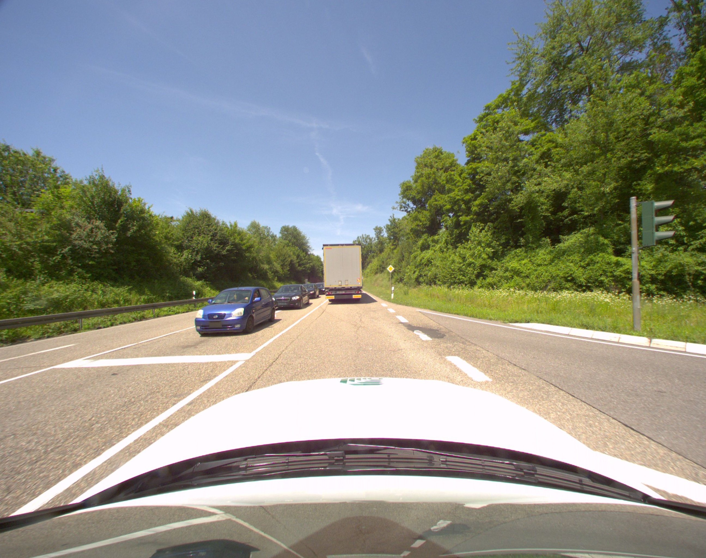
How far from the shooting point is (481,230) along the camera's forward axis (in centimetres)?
2290

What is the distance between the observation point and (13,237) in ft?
43.1

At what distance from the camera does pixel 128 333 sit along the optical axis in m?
9.48

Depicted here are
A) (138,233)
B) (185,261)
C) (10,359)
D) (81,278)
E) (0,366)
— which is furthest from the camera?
(185,261)

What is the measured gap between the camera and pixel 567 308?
11.3 m

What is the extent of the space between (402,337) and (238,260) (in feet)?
97.6

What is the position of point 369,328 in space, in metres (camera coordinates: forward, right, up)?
(8.86, 0.38, -1.68)

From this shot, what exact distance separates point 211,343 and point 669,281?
20.7 m

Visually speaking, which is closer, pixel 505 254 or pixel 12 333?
pixel 12 333

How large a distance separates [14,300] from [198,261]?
15557 mm

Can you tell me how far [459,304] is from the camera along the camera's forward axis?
1567 cm

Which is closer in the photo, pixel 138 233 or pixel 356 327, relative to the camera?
pixel 356 327

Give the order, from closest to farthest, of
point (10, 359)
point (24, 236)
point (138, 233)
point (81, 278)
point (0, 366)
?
point (0, 366) → point (10, 359) → point (24, 236) → point (81, 278) → point (138, 233)

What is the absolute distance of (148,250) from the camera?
18.7 m

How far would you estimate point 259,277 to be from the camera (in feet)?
144

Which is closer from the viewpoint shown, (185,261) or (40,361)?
(40,361)

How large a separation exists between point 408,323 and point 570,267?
12.7m

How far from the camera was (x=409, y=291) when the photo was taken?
27.2m

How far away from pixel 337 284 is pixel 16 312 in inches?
542

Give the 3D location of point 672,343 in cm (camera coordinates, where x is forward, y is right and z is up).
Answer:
(593, 707, -146)

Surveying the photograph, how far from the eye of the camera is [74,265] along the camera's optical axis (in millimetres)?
14982

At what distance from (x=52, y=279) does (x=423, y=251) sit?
1091 inches

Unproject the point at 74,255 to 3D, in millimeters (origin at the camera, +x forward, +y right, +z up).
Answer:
(15036, -16135, 1229)
